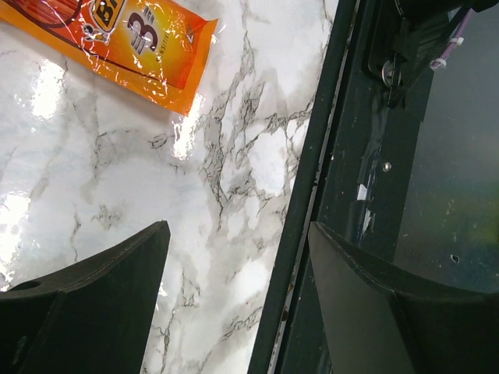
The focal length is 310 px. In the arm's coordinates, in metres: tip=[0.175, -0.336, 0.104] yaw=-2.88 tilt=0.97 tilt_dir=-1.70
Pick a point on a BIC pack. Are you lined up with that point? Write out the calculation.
BIC pack: pixel (132, 39)
Spot straight below the gripper: (185, 215)
Offset right in the picture ≈ -0.040 m
Offset up in the picture ≈ 0.109 m
Picture right, in the arm's axes = (cos(yaw), sin(yaw)) = (cos(-2.88), sin(-2.88)) = (-0.966, -0.259)
Picture up, in the arm's axes = (-sin(yaw), cos(yaw)) = (0.259, -0.966)
Move = offset right × picture right + offset up × picture up = -0.040 × (-0.966, -0.259) + 0.109 × (0.259, -0.966) = (0.067, -0.095) m
Target = tip + move = (0.175, -0.336) + (0.067, -0.095) = (0.242, -0.431) m
Distance to move = √(0.067² + (-0.095)²) = 0.116 m
Lined up (within 0.02 m)? 0.116 ≥ 0.02, so no
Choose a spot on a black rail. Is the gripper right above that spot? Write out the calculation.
Black rail: pixel (313, 195)
Spot straight below the gripper: (185, 215)
Offset right in the picture ≈ 0.127 m
Offset up in the picture ≈ 0.014 m
Picture right, in the arm's axes = (cos(yaw), sin(yaw)) = (cos(-2.88), sin(-2.88)) = (-0.966, -0.259)
Picture up, in the arm's axes = (-sin(yaw), cos(yaw)) = (0.259, -0.966)
Move = offset right × picture right + offset up × picture up = 0.127 × (-0.966, -0.259) + 0.014 × (0.259, -0.966) = (-0.119, -0.046) m
Target = tip + move = (0.175, -0.336) + (-0.119, -0.046) = (0.056, -0.382) m
Distance to move = √((-0.119)² + (-0.046)²) = 0.128 m
Lined up (within 0.02 m)? 0.128 ≥ 0.02, so no
